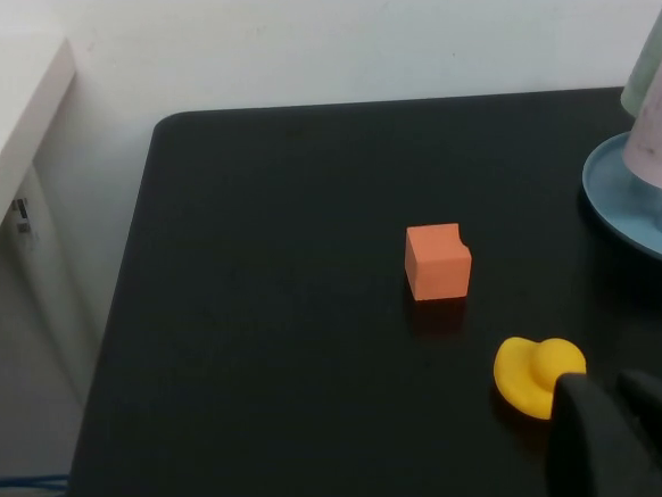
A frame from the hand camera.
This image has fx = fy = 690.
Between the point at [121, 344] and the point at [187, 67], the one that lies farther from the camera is the point at [187, 67].
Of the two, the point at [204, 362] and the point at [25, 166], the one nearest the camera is the point at [204, 362].
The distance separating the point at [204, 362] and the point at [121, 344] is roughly 6.1 cm.
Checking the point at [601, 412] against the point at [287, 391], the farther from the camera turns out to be the point at [287, 391].
